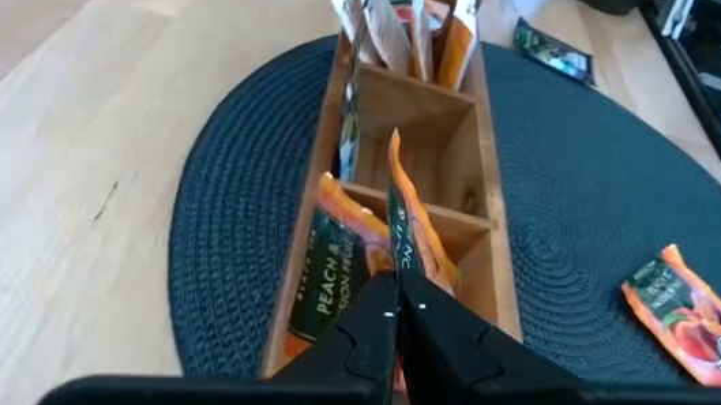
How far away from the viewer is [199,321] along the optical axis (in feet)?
0.520

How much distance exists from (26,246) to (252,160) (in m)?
0.099

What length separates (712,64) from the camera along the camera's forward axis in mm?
605

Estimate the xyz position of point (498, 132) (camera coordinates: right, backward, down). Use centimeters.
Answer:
(9.0, -29.4, -4.5)

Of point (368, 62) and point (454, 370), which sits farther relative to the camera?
point (368, 62)

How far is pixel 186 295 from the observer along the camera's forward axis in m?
0.162

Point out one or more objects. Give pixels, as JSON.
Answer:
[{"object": "orange tea sachet", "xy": [405, 236]}]

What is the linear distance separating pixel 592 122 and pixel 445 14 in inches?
6.39

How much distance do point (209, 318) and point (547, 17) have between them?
0.425 m

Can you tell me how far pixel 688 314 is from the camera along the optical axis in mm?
237

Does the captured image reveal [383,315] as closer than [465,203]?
Yes

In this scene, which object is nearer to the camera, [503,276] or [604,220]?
[503,276]

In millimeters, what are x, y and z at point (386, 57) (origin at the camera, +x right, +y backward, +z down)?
(12, -211, -68)

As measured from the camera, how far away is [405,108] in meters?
0.223

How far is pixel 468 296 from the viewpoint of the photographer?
16.7 centimetres

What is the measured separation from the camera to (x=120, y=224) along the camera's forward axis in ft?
0.567

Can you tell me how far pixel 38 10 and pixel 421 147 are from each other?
0.221m

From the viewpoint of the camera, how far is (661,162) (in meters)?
0.329
